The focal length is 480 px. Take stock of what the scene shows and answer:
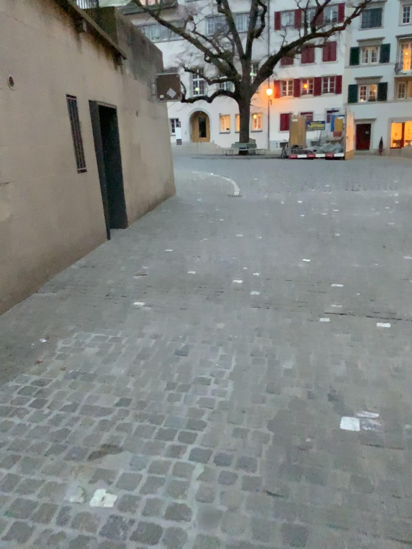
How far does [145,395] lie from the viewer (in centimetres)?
261

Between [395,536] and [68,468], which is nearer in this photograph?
[395,536]

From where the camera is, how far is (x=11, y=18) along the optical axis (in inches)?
172

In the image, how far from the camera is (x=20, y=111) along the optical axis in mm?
4391

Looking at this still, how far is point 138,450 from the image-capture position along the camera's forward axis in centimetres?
214

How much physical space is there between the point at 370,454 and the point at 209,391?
0.90 m

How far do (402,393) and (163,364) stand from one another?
1395 mm

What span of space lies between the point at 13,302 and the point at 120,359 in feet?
5.01

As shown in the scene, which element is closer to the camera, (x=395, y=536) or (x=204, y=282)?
(x=395, y=536)

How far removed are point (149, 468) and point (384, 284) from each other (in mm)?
3323

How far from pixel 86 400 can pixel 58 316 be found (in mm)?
1423

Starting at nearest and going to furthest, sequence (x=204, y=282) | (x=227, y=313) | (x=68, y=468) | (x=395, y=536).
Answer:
(x=395, y=536), (x=68, y=468), (x=227, y=313), (x=204, y=282)

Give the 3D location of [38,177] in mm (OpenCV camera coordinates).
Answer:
(-1634, -946, 4689)

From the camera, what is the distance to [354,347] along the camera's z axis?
3.21 meters

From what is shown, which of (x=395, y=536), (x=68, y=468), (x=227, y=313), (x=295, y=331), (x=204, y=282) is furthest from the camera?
(x=204, y=282)

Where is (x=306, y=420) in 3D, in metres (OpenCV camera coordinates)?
(0.50, 0.72, 2.37)

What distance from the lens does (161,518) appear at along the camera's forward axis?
1756mm

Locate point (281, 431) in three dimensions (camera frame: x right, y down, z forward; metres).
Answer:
(0.36, 0.75, 2.29)

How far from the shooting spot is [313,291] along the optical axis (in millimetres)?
4418

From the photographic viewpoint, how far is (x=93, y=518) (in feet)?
5.75

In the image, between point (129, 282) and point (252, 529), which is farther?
point (129, 282)

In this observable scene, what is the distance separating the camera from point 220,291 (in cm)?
443

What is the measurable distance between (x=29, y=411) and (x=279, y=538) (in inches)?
55.9
